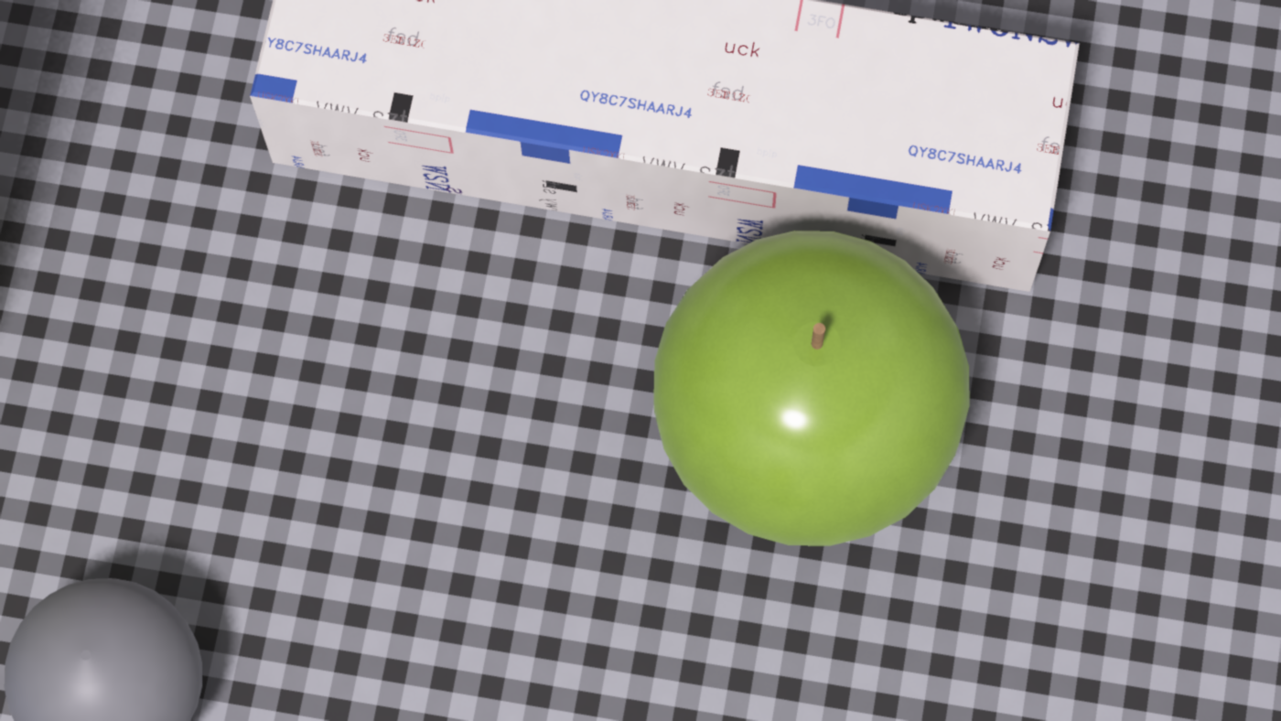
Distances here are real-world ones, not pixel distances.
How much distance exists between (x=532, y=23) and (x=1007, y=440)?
0.145m

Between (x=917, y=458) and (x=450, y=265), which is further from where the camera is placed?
(x=450, y=265)

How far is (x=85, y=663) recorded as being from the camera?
2.127ft

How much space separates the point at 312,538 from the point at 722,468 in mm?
105

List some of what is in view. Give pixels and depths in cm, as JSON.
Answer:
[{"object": "ball", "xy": [103, 657], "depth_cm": 64.9}]

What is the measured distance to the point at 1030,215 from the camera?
0.677 metres

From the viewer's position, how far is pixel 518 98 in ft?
2.254

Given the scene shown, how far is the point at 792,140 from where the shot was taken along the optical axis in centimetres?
68.3

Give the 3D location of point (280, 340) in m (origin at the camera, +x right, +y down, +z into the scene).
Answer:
(-0.084, -0.005, 0.715)

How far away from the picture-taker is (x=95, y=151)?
0.730 metres

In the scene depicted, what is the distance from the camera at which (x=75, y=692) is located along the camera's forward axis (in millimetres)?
648

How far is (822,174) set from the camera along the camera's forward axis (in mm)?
681

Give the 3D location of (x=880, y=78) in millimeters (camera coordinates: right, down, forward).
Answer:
(54, -63, 687)

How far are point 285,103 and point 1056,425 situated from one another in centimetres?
19.1

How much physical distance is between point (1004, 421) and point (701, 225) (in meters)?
0.084

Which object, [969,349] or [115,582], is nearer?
[115,582]

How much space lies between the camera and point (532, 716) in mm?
687
